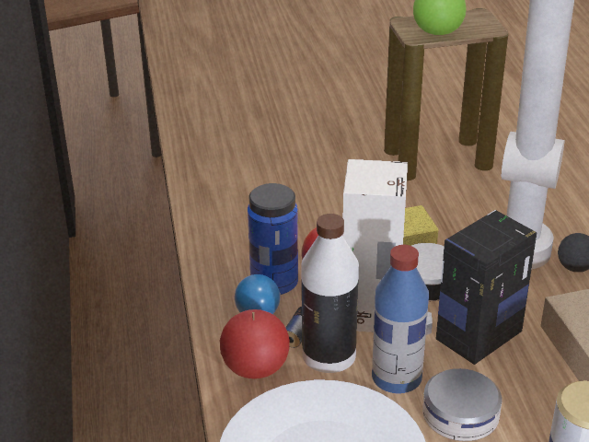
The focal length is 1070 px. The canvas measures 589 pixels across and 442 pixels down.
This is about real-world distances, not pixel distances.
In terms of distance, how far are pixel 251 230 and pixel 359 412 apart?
27.0 cm

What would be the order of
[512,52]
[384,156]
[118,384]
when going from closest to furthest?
1. [384,156]
2. [512,52]
3. [118,384]

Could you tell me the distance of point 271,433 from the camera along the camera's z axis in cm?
116.3

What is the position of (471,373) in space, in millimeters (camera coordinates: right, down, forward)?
(199, 171, 1194)

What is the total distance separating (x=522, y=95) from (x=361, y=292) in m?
0.302

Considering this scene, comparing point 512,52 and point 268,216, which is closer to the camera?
point 268,216

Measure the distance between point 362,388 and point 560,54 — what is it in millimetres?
438

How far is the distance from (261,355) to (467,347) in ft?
0.807

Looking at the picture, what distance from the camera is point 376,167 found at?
4.040 ft

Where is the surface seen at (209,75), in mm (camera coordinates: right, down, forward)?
(-148, -252, 1852)

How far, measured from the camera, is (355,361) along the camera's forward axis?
4.143 ft

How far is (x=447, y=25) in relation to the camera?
1.443 m

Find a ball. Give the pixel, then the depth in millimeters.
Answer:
[257,294], 1289 millimeters

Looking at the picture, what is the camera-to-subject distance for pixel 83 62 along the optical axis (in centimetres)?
339.9

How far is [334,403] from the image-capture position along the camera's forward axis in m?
1.191

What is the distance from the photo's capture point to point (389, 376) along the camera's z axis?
1.206 m

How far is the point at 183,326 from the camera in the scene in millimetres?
2356

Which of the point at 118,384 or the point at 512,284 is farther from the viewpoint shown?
the point at 118,384

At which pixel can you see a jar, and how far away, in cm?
(273,235), 130.1 cm
